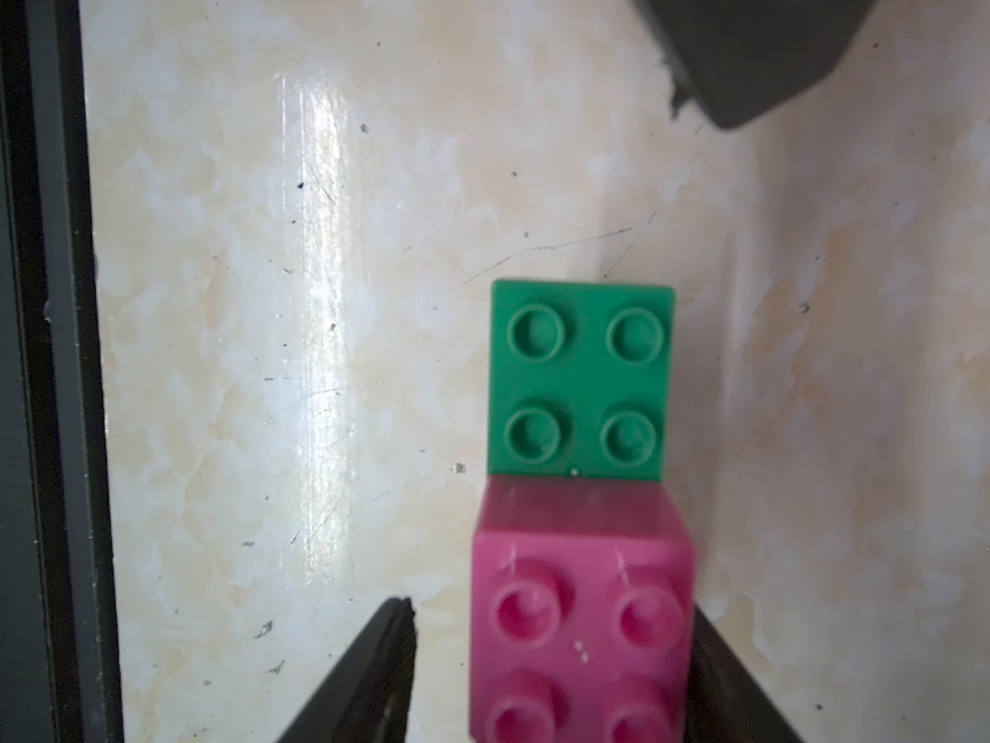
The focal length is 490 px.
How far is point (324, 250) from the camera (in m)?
0.16
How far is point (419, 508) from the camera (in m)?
0.17
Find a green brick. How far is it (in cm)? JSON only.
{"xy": [579, 340], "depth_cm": 8.2}
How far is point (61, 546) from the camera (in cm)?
16.7
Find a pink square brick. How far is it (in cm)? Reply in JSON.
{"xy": [584, 548], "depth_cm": 6.9}
